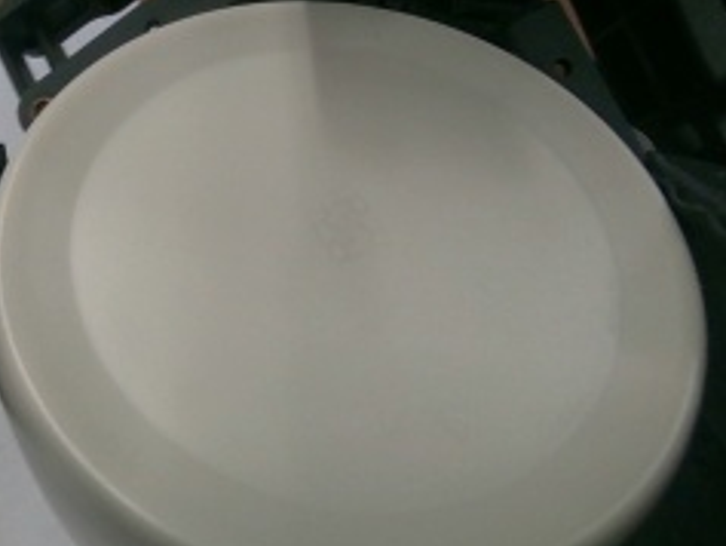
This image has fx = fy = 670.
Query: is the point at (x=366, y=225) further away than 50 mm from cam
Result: Yes.
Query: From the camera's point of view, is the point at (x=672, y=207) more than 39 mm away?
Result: Yes.
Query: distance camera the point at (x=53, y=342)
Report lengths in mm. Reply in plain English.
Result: The point at (x=53, y=342) lies at roughly 63 mm from the camera.
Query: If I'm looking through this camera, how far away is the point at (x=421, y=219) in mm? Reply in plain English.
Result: The distance from the camera to the point at (x=421, y=219) is 79 mm.
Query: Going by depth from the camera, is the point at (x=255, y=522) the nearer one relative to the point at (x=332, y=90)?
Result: Yes.
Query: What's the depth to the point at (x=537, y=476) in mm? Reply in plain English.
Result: In this image, the depth of the point at (x=537, y=476) is roughly 67 mm.
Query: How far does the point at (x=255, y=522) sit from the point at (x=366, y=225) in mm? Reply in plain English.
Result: The actual distance between the point at (x=366, y=225) and the point at (x=255, y=522) is close to 35 mm.
